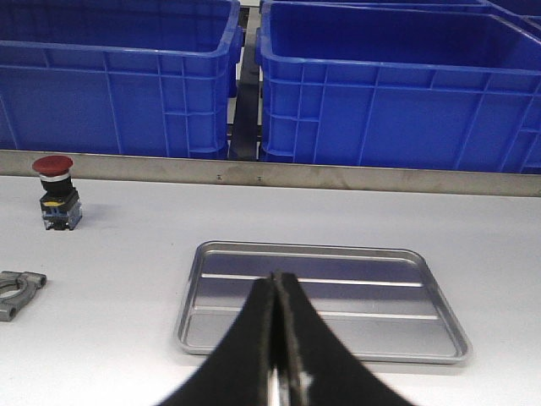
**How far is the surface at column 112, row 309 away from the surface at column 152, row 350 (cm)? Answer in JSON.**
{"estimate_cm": 6.3}

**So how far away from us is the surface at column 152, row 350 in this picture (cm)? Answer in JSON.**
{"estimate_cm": 32.5}

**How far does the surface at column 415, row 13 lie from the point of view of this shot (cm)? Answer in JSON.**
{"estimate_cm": 76.3}

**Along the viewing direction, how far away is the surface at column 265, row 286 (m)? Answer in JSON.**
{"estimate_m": 0.104}

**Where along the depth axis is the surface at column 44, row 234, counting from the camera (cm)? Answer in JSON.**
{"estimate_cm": 45.6}

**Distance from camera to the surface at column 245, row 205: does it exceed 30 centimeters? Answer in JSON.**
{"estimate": true}

